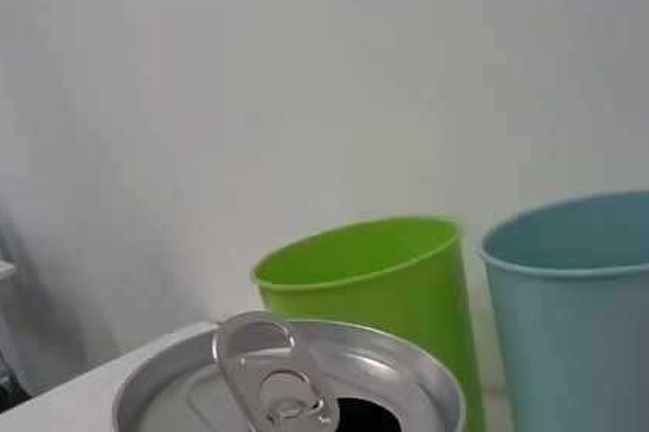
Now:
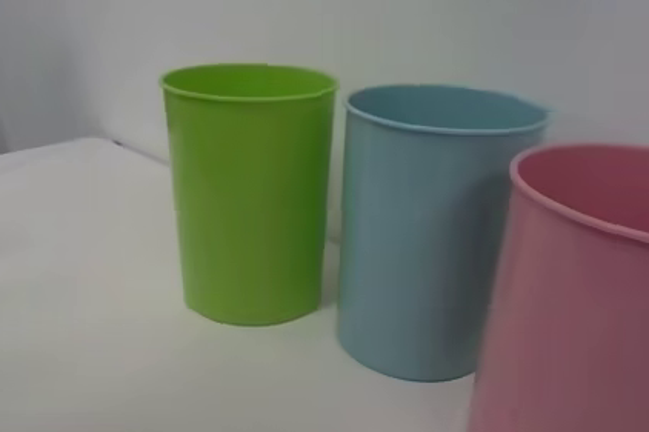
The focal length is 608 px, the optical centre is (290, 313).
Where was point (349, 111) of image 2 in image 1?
[489, 263]
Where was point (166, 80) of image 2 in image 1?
[260, 274]
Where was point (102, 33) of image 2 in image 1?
[187, 223]
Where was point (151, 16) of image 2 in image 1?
[231, 197]
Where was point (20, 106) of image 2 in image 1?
[125, 306]
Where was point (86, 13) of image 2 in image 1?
[170, 208]
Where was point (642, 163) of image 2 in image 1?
out of view
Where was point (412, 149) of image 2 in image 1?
[601, 299]
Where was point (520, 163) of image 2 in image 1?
out of view
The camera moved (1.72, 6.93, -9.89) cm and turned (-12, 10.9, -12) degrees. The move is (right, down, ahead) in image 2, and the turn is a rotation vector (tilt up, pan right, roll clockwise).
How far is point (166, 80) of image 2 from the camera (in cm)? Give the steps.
Match in image 1: (260, 274)
Lens distortion: small
With the camera's turn undone = (260, 274) rotated by (12, -10.9, 12) degrees = (162, 122)
Shift in y = 122 - 80 = 42 px
Pixels from centre = 122 - 313 = -191 px
Depth = (focal length * move down - pixels from centre * move ahead) / shift = (608 * 6.93 - (-191) * (-9.89)) / 42 = (4213.44 - 1888.99) / 42 = 2324.45 / 42 = 55.3 cm
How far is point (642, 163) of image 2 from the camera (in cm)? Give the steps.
Match in image 1: out of view, so can't triangulate
Estimated depth ~ 39.0 cm
